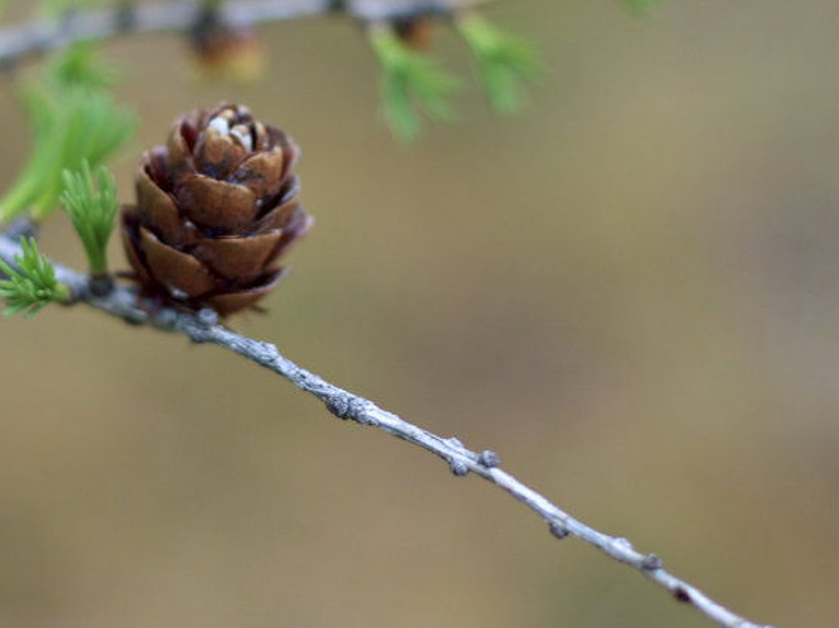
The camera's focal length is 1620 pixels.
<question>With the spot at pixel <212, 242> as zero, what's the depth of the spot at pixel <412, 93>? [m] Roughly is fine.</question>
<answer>around 0.08 m</answer>
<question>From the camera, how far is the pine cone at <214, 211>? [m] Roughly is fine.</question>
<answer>around 0.18 m</answer>
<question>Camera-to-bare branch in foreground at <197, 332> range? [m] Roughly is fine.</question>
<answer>around 0.17 m</answer>
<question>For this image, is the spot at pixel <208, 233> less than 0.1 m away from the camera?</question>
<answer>no</answer>
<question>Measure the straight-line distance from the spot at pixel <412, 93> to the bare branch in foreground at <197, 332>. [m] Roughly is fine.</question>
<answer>around 0.10 m</answer>
